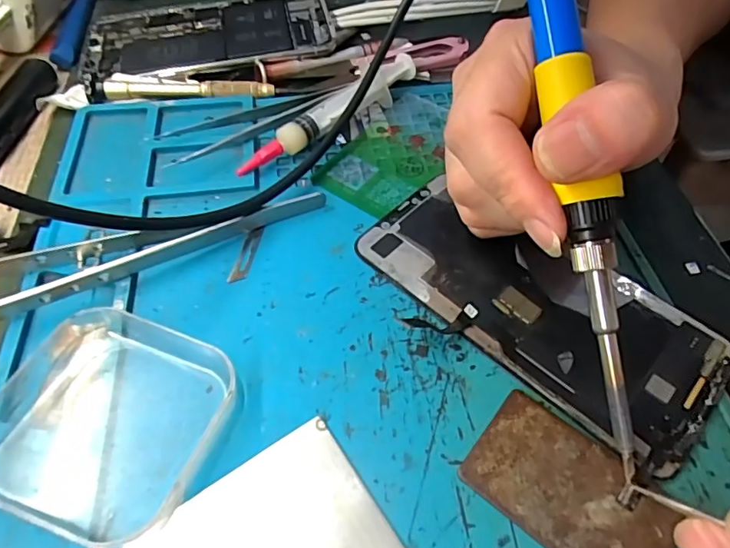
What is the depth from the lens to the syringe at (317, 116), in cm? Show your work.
Opposite edges: (237, 174), (413, 60)
True size parallel to the image plane ≈ 10.6 cm
Size in the image = √((413 − 237)² + (174 − 60)²) = 210 px
Focal length ≈ 520 px
Distance = focal length × true size / size in the image = 520 × 10.6 / 210 = 26.2 cm
